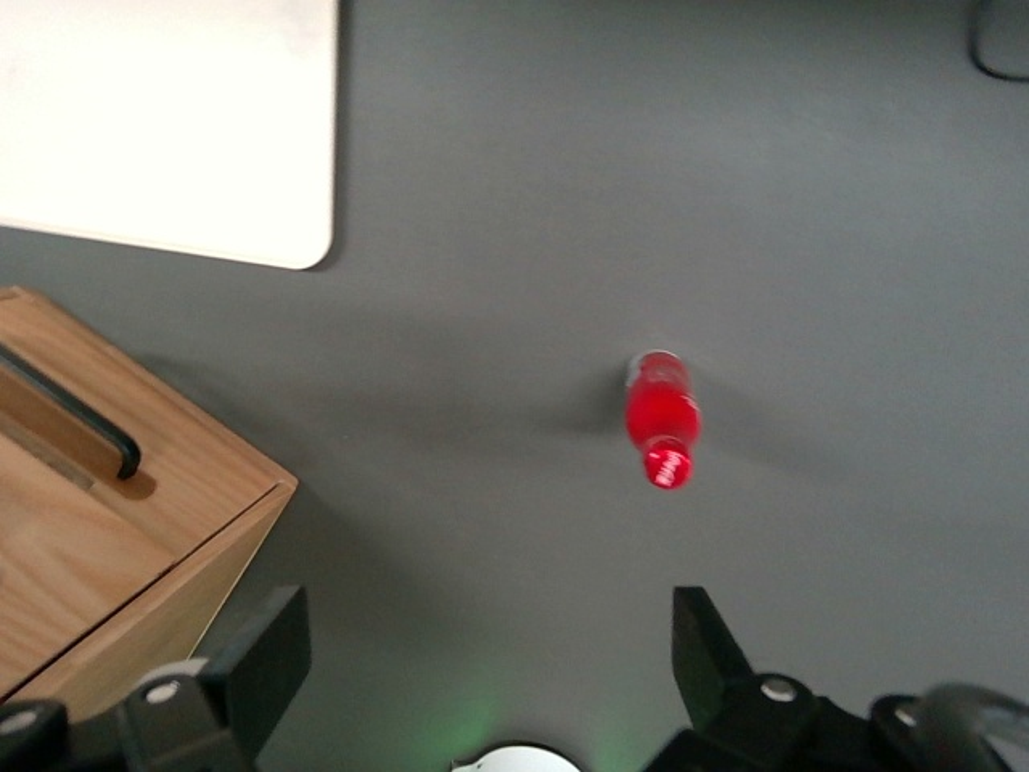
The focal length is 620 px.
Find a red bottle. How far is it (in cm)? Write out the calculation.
Location: (663, 414)
Edges: (626, 419), (700, 419)
Size in the image = 700 - 626 = 74 px
True size ≈ 5.0 cm
Distance from the camera = focal length * true size / size in the image = 620 * 5.0 / 74 = 41.9 cm
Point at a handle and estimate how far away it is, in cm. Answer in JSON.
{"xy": [44, 385], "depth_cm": 49.0}
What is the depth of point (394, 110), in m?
0.512
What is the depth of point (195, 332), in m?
0.603
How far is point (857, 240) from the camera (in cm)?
48.6
